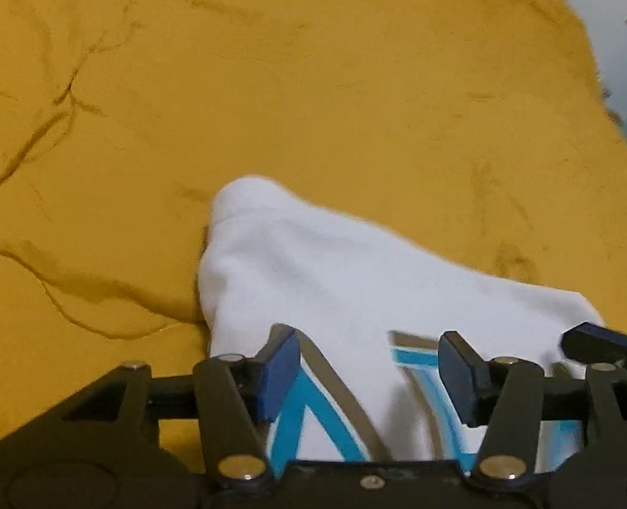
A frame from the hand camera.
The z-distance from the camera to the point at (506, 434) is 66 millimeters.
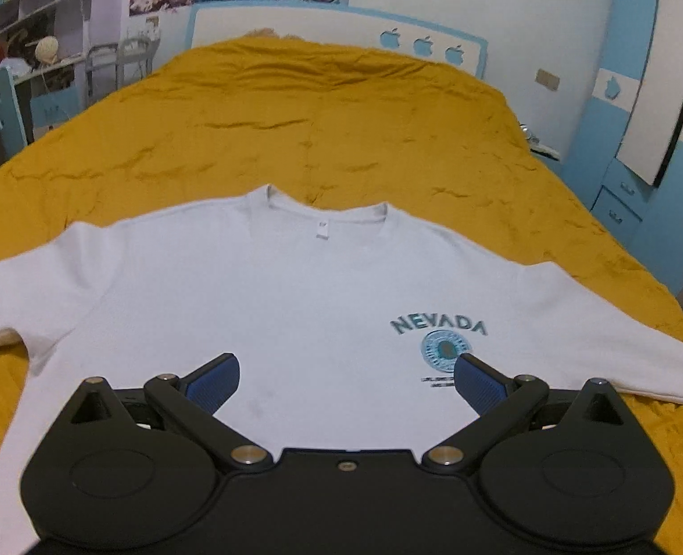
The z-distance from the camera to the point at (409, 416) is 212 millimeters.
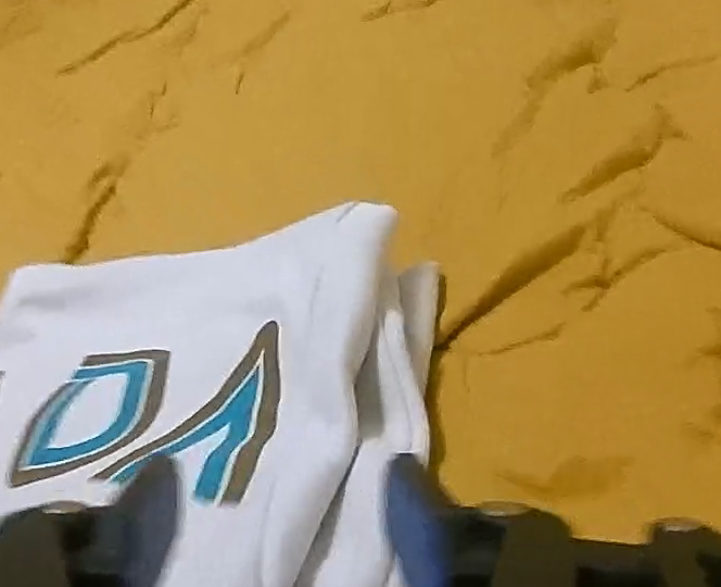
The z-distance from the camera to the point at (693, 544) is 86 millimeters.
